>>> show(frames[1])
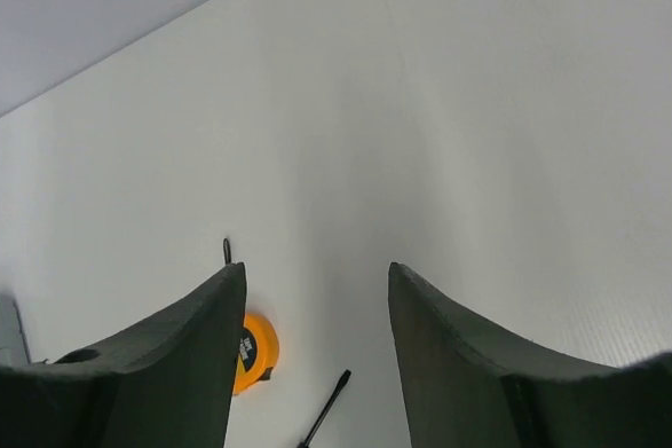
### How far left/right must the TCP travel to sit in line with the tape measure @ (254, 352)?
It's 56 millimetres left.

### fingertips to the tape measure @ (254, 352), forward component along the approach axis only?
Close to 78 millimetres.

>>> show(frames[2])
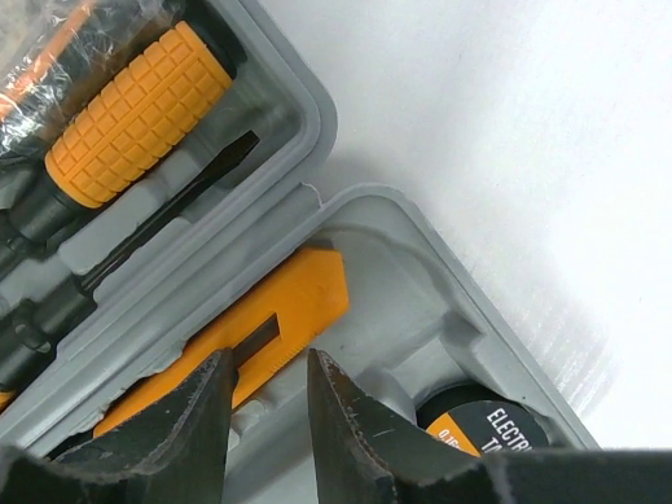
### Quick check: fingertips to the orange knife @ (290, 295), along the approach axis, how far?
Roughly 13 millimetres ahead of the tips.

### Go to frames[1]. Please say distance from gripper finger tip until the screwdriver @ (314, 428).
It measures 254 millimetres.

